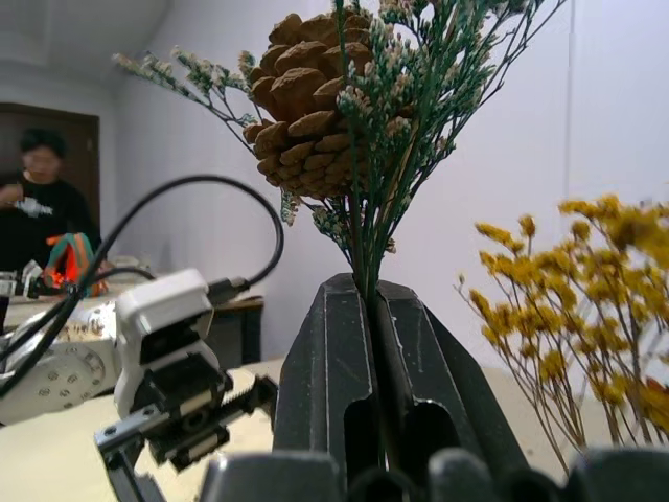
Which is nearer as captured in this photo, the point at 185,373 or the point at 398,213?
the point at 398,213

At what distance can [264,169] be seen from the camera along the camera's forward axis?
97 mm

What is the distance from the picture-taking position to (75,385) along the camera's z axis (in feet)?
0.933

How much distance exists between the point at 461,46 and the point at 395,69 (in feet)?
0.051

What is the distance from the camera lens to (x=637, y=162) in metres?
0.597

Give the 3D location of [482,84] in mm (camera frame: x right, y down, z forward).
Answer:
(34, -37, 92)

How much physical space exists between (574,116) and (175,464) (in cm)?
73.1

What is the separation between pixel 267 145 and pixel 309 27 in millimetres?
30

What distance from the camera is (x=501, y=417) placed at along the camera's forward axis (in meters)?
0.062

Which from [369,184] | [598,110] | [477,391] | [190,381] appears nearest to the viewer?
[477,391]

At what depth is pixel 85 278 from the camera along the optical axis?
246 millimetres

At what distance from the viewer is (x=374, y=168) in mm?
87

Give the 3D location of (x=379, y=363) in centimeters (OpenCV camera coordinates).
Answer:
(0.9, 1.9, 7.1)

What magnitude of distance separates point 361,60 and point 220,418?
22.9 cm

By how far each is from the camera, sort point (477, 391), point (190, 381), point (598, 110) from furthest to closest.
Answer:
point (598, 110), point (190, 381), point (477, 391)

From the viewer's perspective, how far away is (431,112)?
0.087 meters

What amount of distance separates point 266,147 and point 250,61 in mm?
37

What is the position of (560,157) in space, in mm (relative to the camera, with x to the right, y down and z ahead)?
(383, -154, 680)

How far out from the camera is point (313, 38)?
0.315 feet

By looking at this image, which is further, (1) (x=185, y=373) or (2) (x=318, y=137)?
(1) (x=185, y=373)

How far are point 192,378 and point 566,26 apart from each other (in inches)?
30.46

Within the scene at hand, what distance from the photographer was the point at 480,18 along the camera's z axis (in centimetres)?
8.6

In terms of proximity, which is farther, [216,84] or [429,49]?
[216,84]
